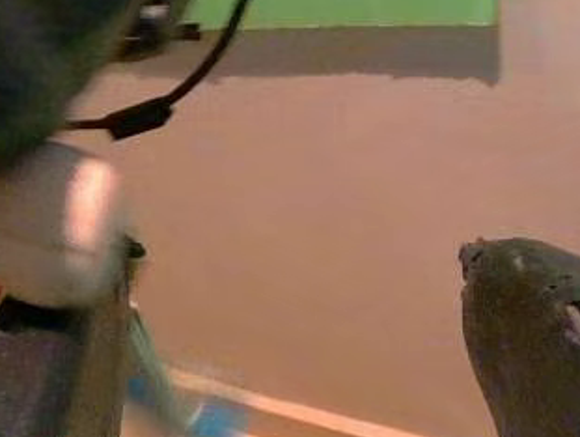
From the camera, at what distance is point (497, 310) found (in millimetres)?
92

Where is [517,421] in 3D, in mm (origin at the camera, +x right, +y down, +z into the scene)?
(25, 23, 87)

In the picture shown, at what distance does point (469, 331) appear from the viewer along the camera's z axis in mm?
106

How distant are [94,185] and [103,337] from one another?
1.5 cm

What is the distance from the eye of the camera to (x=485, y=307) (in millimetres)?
95

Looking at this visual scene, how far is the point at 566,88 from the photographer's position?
20.31 inches

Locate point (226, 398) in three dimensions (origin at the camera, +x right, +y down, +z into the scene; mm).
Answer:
(-94, 259, 1092)

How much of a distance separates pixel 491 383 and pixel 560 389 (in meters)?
0.018

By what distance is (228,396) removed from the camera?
1.091 m

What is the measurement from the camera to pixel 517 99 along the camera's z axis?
1.764 ft

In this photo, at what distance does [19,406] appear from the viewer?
65mm

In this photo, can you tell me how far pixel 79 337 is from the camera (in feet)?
0.237

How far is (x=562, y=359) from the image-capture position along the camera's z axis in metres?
0.077

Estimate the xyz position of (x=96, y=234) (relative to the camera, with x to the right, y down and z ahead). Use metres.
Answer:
(-0.019, 0.002, 0.072)
